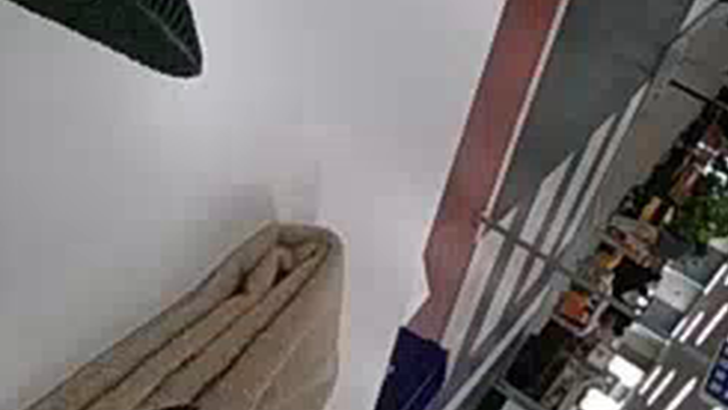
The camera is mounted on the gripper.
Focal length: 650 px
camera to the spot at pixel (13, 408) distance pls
Estimated at 321 mm.
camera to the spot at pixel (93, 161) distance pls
Estimated at 281 mm.
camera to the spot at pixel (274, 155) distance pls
Estimated at 381 mm.
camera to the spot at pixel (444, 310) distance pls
Estimated at 4401 mm.
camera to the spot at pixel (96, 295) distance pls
Estimated at 326 mm.
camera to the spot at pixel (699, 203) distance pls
Estimated at 9343 mm.
